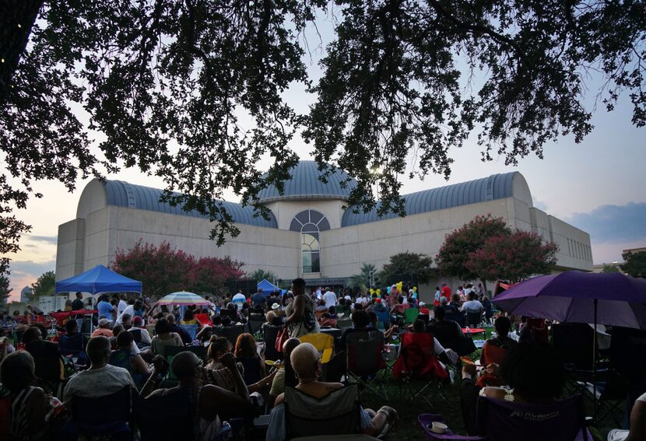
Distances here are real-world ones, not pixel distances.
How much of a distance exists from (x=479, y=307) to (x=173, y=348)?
35.1ft

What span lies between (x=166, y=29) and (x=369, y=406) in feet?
24.9

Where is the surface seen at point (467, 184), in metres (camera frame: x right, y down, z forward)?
(13.65, -3.39, 43.31)

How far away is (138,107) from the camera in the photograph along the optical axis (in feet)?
28.9

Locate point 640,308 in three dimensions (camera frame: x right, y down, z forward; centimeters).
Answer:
(399, 110, 574)

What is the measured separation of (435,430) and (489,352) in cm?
306

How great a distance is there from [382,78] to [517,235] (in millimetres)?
26699

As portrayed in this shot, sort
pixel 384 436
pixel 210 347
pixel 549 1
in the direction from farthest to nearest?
pixel 549 1
pixel 210 347
pixel 384 436

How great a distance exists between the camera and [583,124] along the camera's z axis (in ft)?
32.8

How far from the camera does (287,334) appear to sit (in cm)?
708

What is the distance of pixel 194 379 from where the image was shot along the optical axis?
379cm

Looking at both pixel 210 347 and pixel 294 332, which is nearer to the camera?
pixel 210 347

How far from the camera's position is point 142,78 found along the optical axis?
28.9 feet

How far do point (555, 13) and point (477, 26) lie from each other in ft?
4.64

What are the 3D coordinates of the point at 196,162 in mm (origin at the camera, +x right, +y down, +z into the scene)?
(-2578, -1190, 9336)

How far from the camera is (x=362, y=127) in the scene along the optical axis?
10641mm

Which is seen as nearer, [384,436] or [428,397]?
[384,436]

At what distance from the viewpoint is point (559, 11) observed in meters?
8.66

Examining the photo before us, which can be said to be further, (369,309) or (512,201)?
(512,201)

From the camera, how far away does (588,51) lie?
8672 millimetres

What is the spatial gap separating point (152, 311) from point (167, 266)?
13966 millimetres

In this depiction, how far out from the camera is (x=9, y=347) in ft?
22.6

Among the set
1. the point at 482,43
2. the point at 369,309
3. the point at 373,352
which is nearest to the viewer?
the point at 373,352
